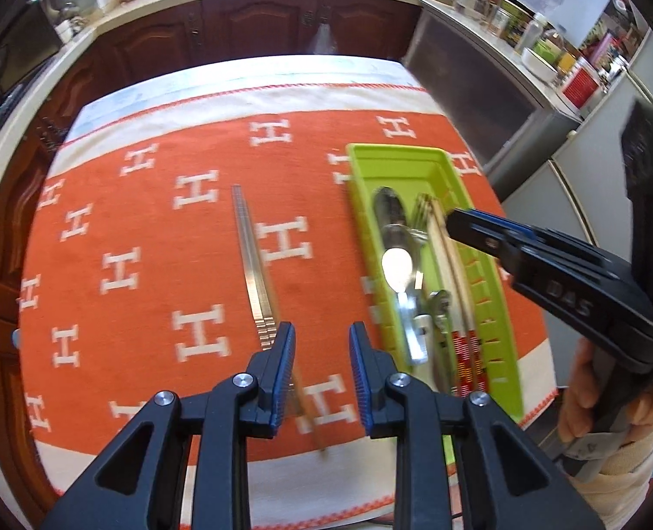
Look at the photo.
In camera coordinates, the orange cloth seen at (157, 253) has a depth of 9 inches.
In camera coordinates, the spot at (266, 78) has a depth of 14 inches.
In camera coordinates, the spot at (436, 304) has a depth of 9 inches.
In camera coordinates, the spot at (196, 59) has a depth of 24 inches.
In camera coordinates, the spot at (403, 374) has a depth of 3 inches.
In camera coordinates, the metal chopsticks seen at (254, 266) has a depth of 9 inches.
